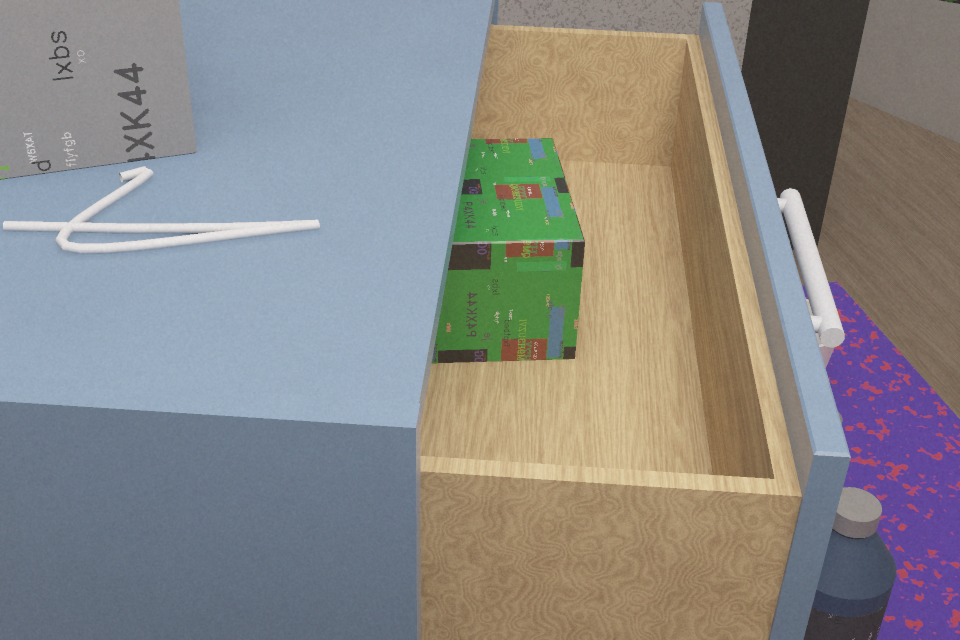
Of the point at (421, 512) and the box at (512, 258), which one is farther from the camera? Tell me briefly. The box at (512, 258), by depth.
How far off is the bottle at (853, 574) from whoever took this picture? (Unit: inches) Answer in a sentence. Its depth is about 27.9 in.
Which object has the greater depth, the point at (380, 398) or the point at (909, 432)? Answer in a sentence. The point at (909, 432) is farther.
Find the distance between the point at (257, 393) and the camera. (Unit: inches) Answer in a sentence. That's 15.1 in.
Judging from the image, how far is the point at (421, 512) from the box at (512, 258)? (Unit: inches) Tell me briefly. Straight line: 7.5 in.
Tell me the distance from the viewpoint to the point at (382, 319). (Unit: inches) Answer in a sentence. I'd say 16.6 in.
